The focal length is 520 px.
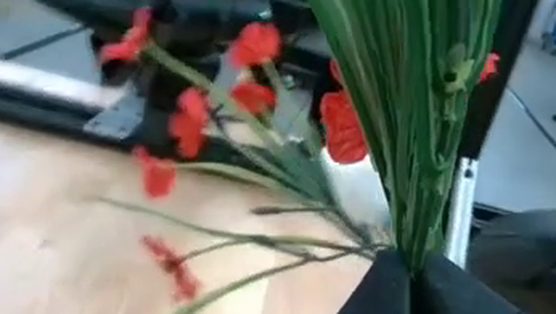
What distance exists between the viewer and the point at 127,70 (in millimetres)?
488

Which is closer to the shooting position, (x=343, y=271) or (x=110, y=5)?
(x=110, y=5)

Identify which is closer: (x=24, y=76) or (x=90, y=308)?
(x=90, y=308)

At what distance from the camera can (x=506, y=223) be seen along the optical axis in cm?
66.9

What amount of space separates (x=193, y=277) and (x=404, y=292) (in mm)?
431

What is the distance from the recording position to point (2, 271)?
456mm

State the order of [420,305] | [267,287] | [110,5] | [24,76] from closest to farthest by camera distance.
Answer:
[420,305], [110,5], [267,287], [24,76]

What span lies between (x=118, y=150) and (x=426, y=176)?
620 mm

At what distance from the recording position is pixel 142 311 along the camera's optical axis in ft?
1.451

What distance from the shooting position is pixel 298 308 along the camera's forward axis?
0.478 metres

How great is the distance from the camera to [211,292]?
47.9 cm

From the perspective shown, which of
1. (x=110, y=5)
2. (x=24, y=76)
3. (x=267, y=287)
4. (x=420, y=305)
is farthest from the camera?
(x=24, y=76)

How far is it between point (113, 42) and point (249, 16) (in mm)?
121

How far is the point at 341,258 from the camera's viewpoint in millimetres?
566

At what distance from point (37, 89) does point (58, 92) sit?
0.99 inches

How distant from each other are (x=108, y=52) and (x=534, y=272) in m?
0.552

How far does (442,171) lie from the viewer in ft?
0.317

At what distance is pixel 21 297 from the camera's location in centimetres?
43.4

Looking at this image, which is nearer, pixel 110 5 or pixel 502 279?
pixel 110 5

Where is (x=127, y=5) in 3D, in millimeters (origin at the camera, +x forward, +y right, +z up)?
(425, -113, 116)

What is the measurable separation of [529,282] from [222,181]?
41.4 cm

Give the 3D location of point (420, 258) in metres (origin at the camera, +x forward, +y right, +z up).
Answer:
(0.097, 0.027, -0.019)

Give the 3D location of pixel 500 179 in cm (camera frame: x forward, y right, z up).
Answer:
(286.2, 128.9, -12.9)
